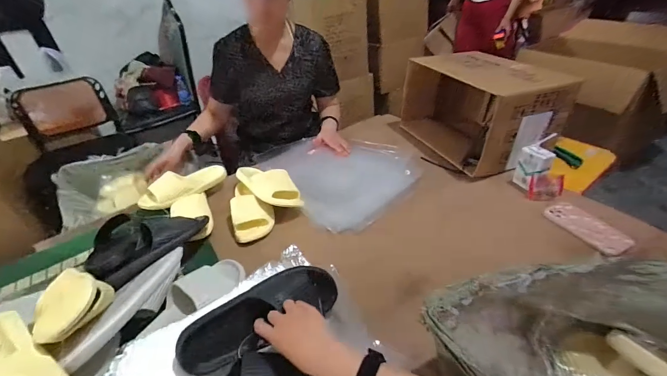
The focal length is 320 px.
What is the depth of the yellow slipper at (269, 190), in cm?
89.6
